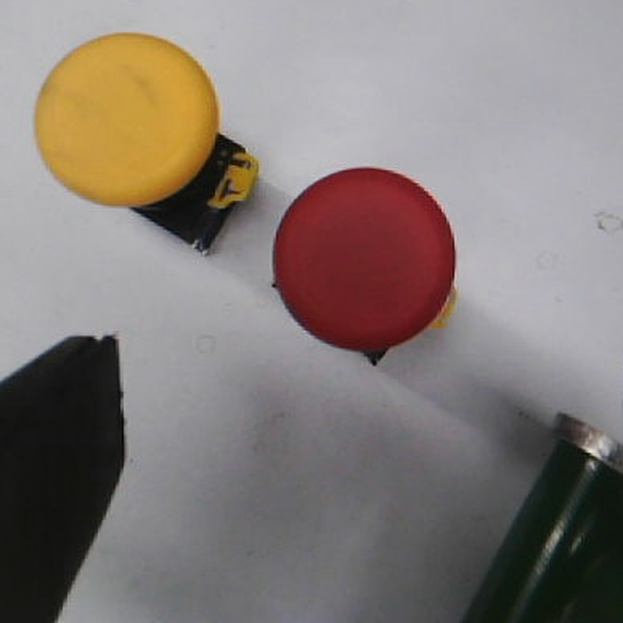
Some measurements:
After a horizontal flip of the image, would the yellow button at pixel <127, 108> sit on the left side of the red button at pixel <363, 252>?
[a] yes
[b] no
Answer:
b
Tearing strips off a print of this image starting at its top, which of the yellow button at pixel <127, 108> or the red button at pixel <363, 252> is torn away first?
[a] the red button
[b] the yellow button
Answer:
b
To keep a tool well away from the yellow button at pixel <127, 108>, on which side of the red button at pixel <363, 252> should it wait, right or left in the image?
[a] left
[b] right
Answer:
b
